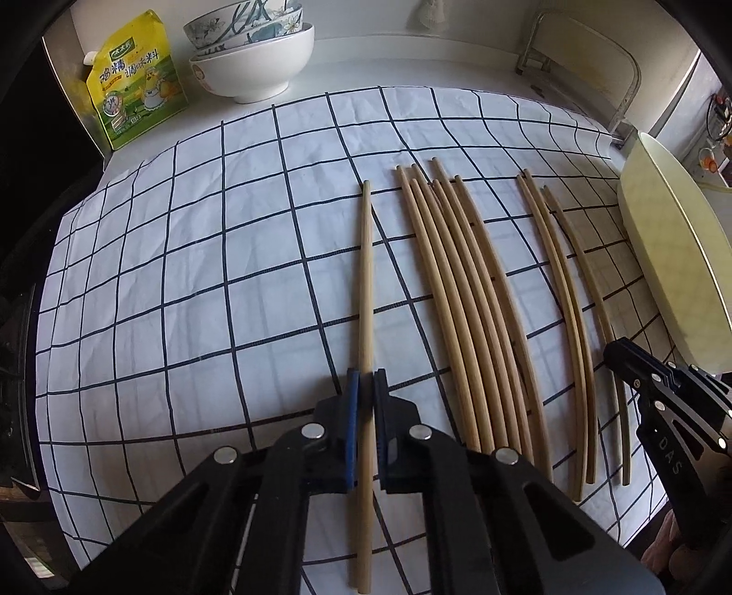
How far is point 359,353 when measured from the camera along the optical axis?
13.3 cm

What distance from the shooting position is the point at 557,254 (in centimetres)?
15.7

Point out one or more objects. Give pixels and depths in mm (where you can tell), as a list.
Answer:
- checked cloth [183,275]: 148 mm
- yellow seasoning pouch [137,78]

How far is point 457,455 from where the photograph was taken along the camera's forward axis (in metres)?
0.06

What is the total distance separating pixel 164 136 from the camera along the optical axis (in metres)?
0.22

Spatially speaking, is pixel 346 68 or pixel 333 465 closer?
pixel 333 465

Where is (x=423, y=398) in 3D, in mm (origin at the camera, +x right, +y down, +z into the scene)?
(28, 44, 127)

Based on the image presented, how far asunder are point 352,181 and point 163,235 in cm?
14.1

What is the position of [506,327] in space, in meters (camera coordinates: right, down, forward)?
(0.077, 0.012, 0.138)

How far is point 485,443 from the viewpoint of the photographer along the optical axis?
0.377 feet

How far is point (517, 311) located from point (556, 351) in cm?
3.7

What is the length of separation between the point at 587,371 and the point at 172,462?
246mm

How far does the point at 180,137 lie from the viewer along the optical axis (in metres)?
0.21

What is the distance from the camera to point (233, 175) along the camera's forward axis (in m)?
0.18

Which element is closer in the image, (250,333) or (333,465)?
(333,465)

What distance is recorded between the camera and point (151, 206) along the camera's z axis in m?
0.17

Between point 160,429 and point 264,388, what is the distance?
2.80 inches
